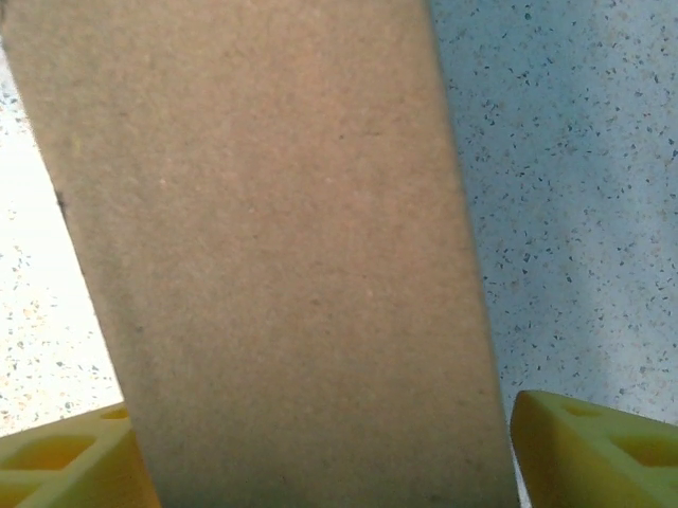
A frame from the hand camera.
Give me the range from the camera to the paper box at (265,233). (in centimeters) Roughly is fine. about 5 cm
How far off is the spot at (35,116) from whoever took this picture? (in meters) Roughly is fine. about 0.05 m
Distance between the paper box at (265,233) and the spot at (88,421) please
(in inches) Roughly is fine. about 2 in
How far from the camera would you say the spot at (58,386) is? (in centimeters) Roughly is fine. about 22 cm
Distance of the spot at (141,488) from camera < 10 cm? yes
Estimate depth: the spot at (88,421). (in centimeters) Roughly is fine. about 7 cm
